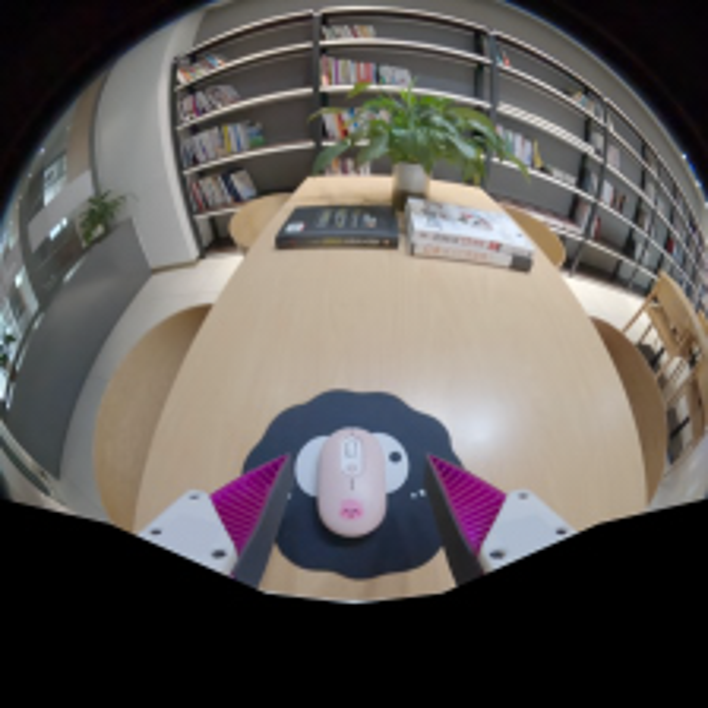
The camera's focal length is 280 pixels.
How far from the camera would you say the spot at (175, 225) is?
Answer: 171.1 centimeters
How far from the camera would you say the spot at (399, 203) is?
Answer: 65.6 centimeters
How far from the camera would you say the spot at (207, 365) is?
Answer: 33.7 centimeters
How far from the camera would you say the spot at (488, 352) is?
Answer: 34.6 centimeters
How far from the camera would you say the spot at (519, 295) is?
Answer: 43.3 centimeters
How far from the camera would you say the spot at (162, 497) is?
Answer: 21.7 centimeters
Distance from the spot at (488, 352) to the spot at (162, 497)?
Answer: 44.6 centimeters
